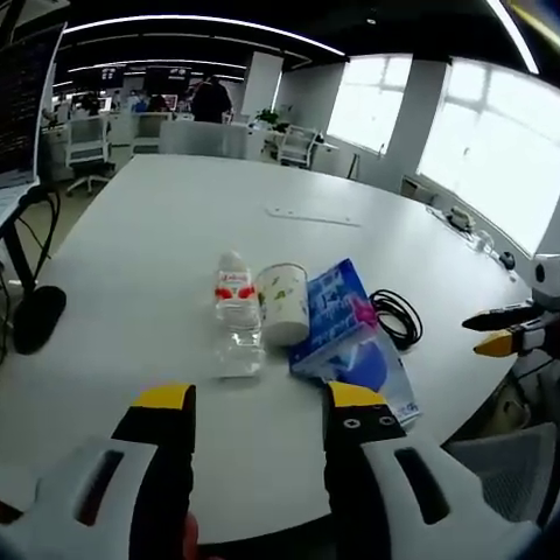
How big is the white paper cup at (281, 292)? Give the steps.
Physical size ≈ 9.4 cm
Edge pixels: (280, 264), (284, 346)
Size in pixels = √((284 - 280)² + (346 - 264)²) = 82 px
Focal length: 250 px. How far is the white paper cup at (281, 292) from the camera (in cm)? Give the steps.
Depth = focal length × physical size / size in pixels = 250 × 9.4 / 82 = 28.7 cm
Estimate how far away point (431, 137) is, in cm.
198.4
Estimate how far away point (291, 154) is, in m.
3.085
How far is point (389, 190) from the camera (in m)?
2.737
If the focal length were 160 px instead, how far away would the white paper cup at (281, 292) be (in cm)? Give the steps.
Depth = focal length × physical size / size in pixels = 160 × 9.4 / 82 = 18.3 cm
